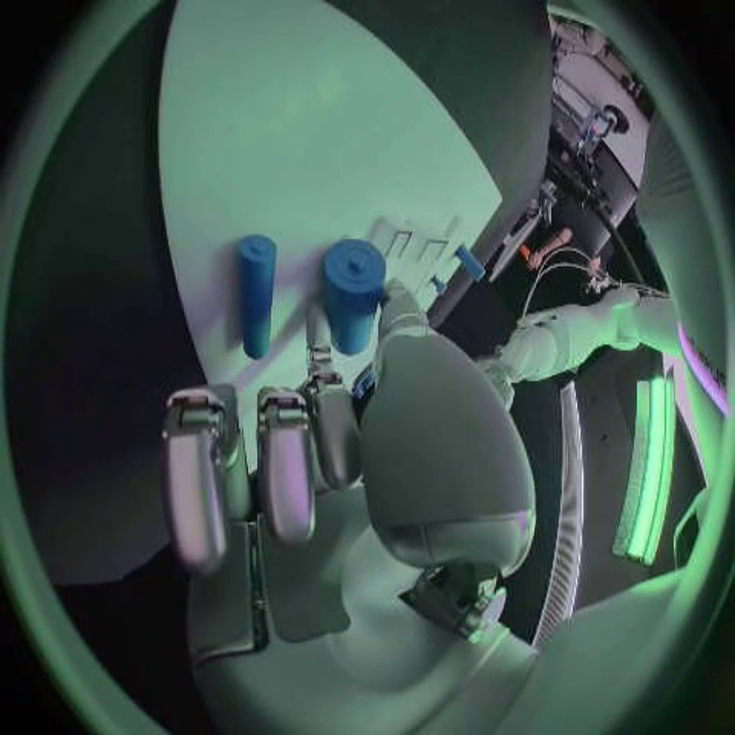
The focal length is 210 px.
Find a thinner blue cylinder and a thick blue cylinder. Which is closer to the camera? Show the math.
Thinner blue cylinder: pixel (256, 253), depth ≈ 6.5 cm
Thick blue cylinder: pixel (352, 268), depth ≈ 10.7 cm
Compare the depths: 6.5 < 10.7
Closer to the camera: thinner blue cylinder
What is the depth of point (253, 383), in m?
0.140
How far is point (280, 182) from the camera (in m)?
0.063
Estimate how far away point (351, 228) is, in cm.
10.7
